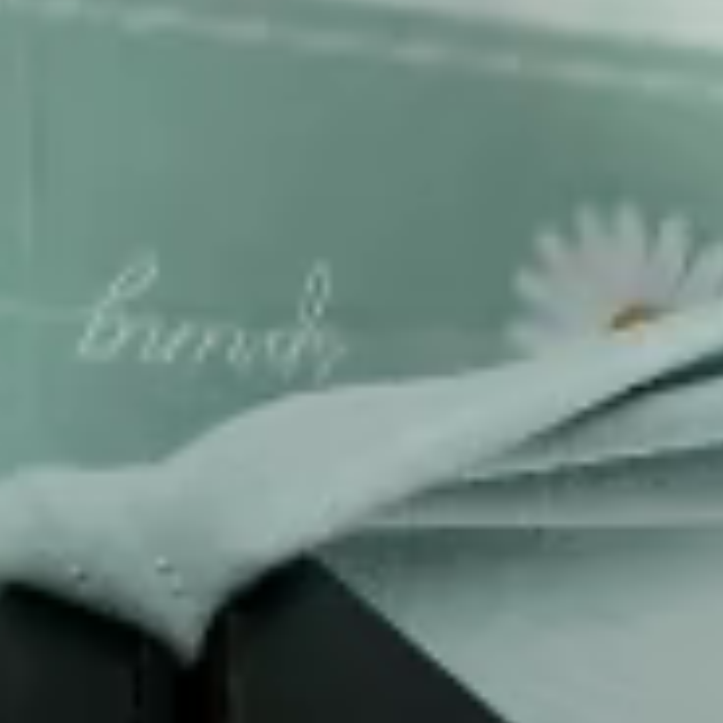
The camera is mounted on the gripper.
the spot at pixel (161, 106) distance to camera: 616 millimetres
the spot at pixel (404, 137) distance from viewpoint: 653 millimetres
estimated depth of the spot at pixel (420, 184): 650 millimetres
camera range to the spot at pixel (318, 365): 616 millimetres
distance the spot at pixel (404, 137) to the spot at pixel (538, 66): 65 millimetres
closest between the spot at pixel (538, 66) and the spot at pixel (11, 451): the spot at pixel (11, 451)
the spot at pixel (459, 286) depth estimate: 646 millimetres
